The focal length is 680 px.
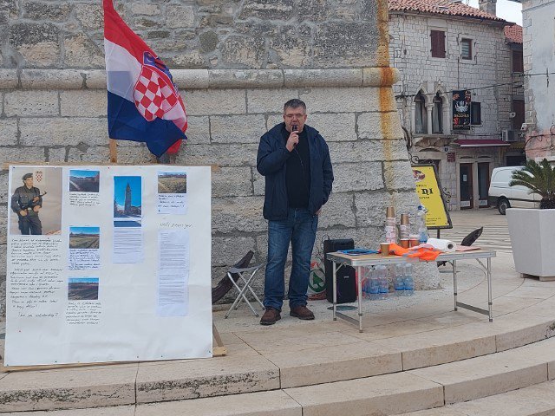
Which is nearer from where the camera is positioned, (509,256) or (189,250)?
(189,250)

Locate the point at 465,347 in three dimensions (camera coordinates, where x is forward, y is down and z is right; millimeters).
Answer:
(4751, 980, 1322)

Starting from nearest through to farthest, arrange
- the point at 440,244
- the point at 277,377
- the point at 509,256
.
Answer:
the point at 277,377 < the point at 440,244 < the point at 509,256

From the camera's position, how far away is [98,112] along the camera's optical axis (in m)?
6.61

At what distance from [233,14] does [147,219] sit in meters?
3.03

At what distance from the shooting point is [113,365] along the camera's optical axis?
14.8ft

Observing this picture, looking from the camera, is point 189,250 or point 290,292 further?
point 290,292

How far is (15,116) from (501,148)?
30.2m

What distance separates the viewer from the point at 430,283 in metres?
7.15

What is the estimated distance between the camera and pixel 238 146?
684 centimetres

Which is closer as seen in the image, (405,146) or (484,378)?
(484,378)

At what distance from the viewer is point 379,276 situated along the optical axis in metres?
6.80

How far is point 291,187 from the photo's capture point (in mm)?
5753

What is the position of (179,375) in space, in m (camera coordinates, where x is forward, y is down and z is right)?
(4.19, 1.04, -0.60)

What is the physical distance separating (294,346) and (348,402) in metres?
0.92

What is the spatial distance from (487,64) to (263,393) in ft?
105

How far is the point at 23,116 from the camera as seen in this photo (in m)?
6.47

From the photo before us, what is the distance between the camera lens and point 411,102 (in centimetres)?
3109

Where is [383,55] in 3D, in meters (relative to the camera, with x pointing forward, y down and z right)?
(7.19, -1.63, 1.13)

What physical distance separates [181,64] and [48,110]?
1.36 meters

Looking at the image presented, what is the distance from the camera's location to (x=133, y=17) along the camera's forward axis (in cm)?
667

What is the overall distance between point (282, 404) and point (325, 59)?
164 inches

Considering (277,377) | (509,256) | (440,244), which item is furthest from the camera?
(509,256)
